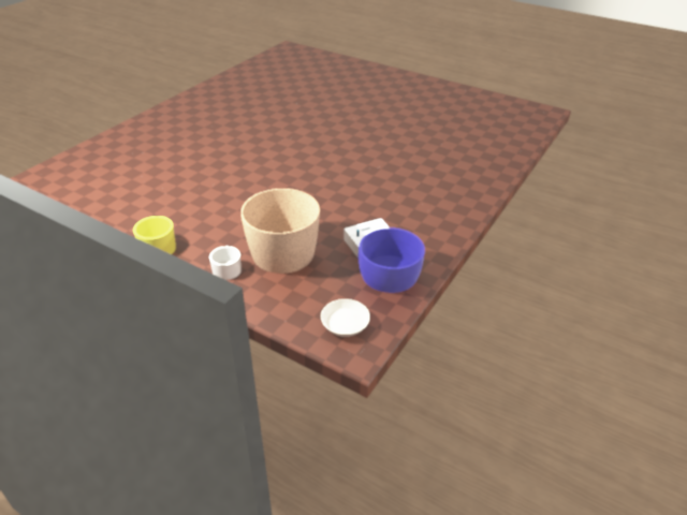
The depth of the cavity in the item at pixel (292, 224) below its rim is 86 millimetres.
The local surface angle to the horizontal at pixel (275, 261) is 81 deg.
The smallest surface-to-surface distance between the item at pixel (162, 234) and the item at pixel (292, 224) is 128 millimetres.
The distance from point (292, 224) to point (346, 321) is 245 millimetres.
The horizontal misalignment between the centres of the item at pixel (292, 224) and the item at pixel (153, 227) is 223 millimetres.
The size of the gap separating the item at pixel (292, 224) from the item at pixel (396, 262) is 75 millimetres.
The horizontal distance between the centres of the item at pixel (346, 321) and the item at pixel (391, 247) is 140 millimetres.
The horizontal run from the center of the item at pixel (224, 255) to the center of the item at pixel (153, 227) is 142 millimetres.
